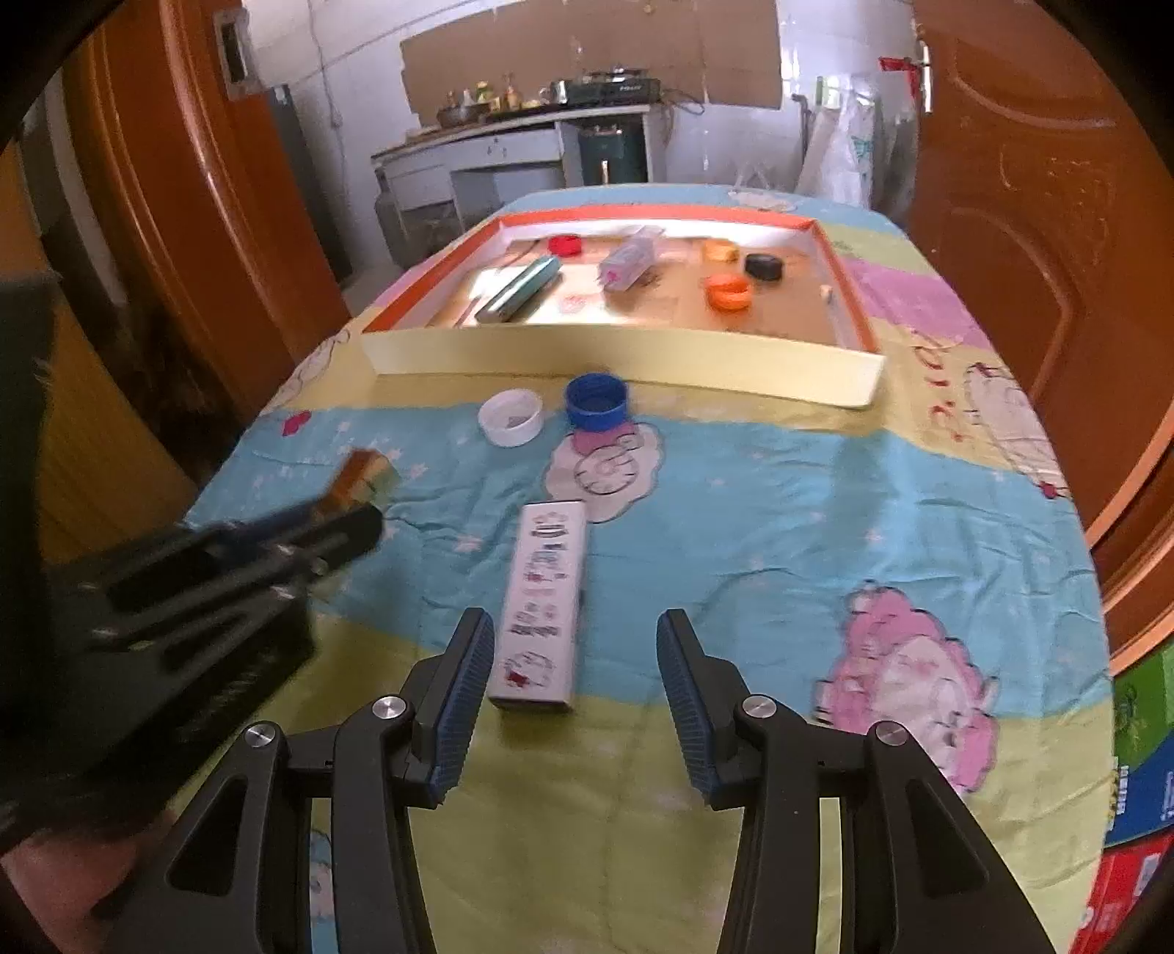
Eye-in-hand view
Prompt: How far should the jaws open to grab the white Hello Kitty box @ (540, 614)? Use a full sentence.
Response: Width-wise, the white Hello Kitty box @ (540, 614) comes in at 2.5 cm.

